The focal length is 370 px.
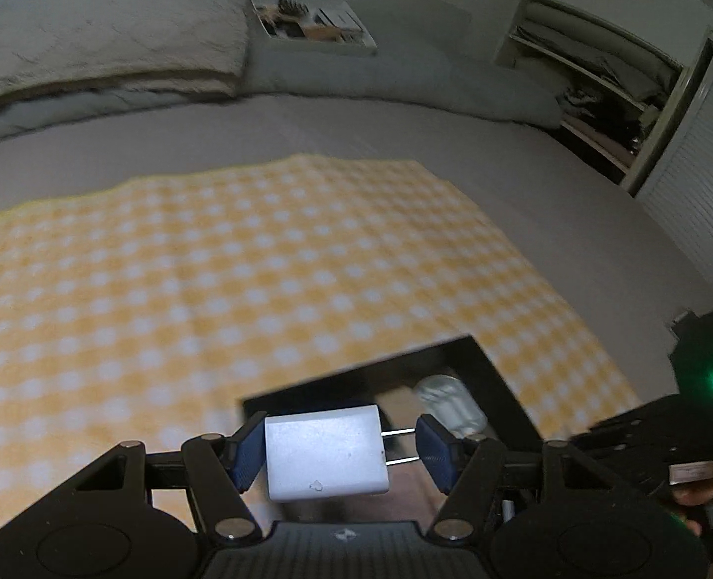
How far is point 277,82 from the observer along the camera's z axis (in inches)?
31.08

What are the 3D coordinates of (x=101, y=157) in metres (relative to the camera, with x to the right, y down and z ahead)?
(-0.418, -0.236, 0.484)

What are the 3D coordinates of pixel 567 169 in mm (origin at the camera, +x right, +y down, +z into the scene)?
(680, -407, 1022)

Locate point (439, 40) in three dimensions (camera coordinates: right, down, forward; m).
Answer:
(0.340, -1.033, 1.243)

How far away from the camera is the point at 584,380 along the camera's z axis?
399mm

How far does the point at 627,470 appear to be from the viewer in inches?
5.55

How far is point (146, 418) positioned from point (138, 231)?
0.243 m

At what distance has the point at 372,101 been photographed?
951 millimetres

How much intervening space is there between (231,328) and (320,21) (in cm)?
95.0

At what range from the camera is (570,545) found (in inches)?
1.78

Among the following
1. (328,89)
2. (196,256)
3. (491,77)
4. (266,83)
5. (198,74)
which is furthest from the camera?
(491,77)

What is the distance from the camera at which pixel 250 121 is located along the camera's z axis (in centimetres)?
67.7

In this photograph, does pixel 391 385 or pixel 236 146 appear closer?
pixel 391 385

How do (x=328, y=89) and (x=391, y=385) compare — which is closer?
(x=391, y=385)

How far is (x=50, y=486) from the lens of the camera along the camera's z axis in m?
0.171

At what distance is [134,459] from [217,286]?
11.89 inches

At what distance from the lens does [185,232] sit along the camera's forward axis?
1.331ft

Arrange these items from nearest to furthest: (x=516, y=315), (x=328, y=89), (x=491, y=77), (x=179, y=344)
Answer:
(x=179, y=344) < (x=516, y=315) < (x=328, y=89) < (x=491, y=77)

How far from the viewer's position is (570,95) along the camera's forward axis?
127.3cm

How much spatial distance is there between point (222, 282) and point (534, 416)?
13.97 inches

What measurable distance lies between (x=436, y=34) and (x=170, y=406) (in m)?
1.558

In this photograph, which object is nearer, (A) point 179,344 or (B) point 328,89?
(A) point 179,344

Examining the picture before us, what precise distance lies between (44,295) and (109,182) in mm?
229
